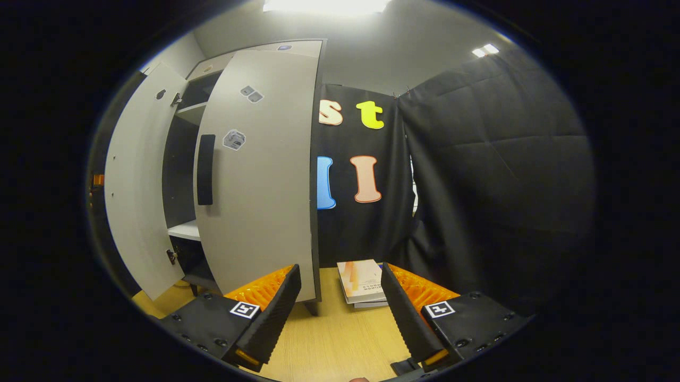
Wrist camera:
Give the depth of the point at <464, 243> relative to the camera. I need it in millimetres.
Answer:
636mm
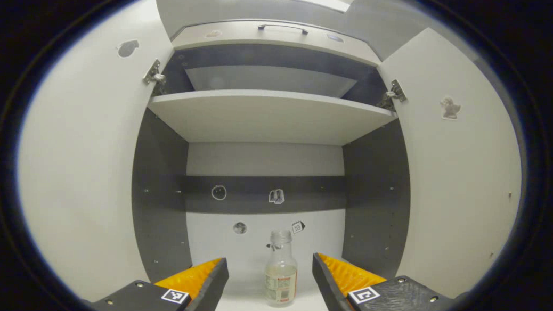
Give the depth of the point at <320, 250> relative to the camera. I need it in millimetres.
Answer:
469mm
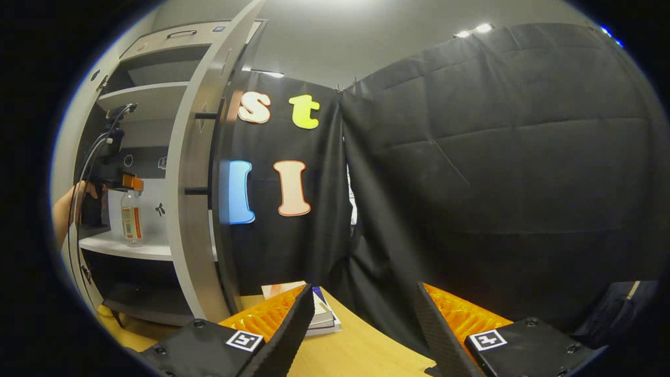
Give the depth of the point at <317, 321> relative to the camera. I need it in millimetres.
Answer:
513mm
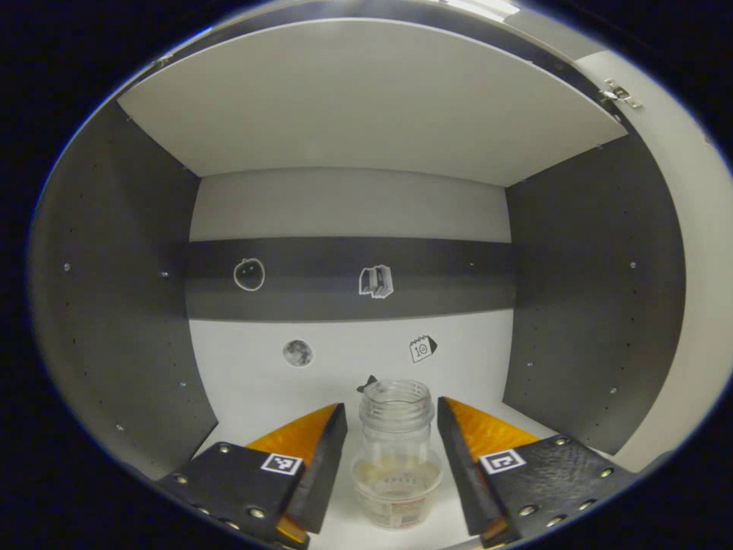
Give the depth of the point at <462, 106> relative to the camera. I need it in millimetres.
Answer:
173mm
